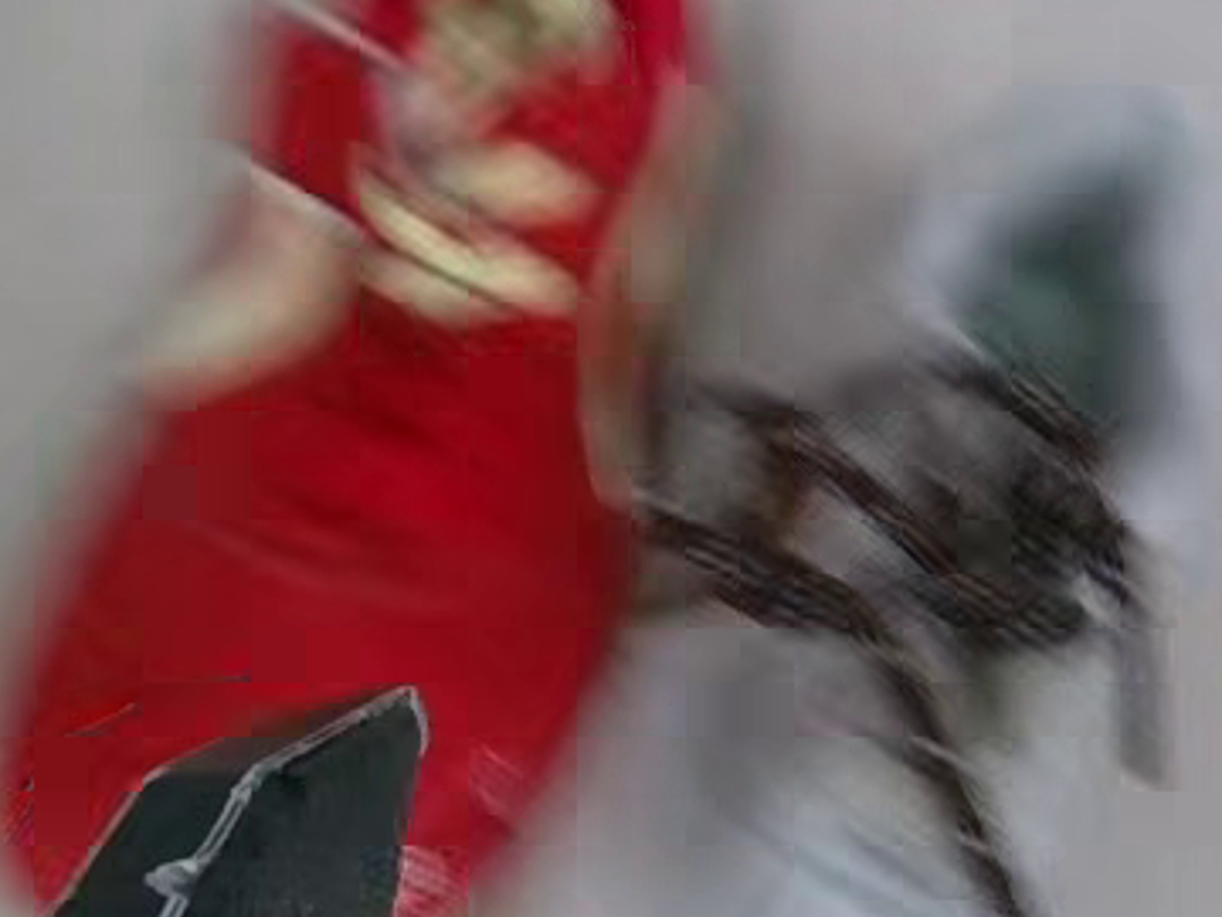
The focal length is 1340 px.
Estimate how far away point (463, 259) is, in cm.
19.0
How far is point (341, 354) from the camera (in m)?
0.18
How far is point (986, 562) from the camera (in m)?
0.18
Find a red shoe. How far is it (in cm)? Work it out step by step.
Position in the image: (368, 490)
Opposite edges: (195, 282), (634, 462)
Span in the image = sqrt((634 - 195)^2 + (462 - 282)^2) = 474 px
Physical span: about 6.8 cm
Distance from the camera = focal length * physical span / span in the image = 1340 * 6.8 / 474 = 19.2 cm
